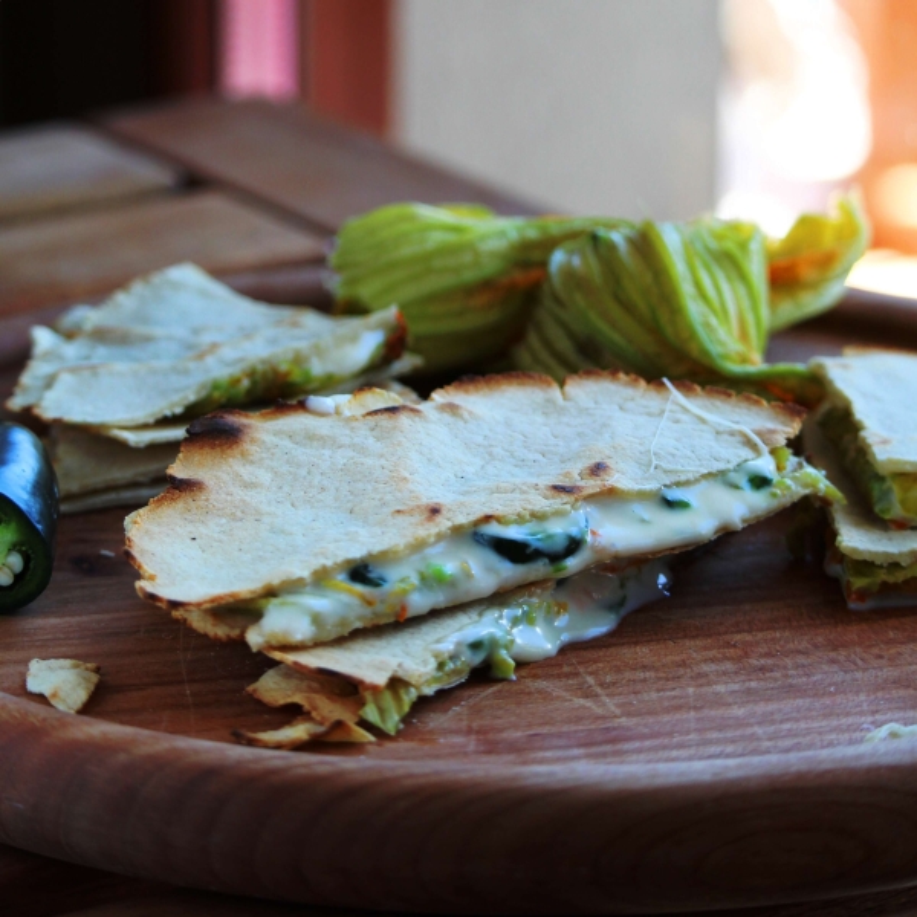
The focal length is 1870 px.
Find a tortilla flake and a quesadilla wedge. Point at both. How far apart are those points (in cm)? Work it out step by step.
Tortilla flake: at (317, 708), depth ≈ 31.1 cm
Quesadilla wedge: at (450, 500), depth ≈ 33.9 cm
Offset across the image ≈ 4.0 cm
Depth offset = 33.9 - 31.1 = 2.8 cm
Total distance = √(offset across the image² + depth offset²) = √(4.0² + 2.8²) = 4.9 cm
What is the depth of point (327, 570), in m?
0.32
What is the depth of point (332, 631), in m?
0.32
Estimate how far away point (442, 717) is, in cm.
31.9
